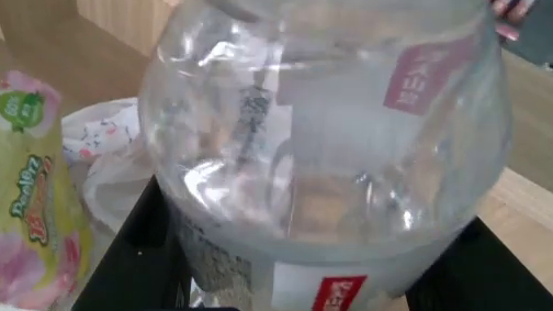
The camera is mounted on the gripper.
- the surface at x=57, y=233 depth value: 30.1cm
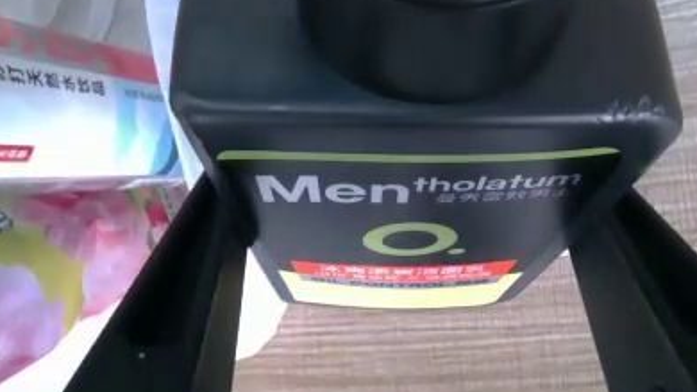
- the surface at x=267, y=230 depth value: 10.2cm
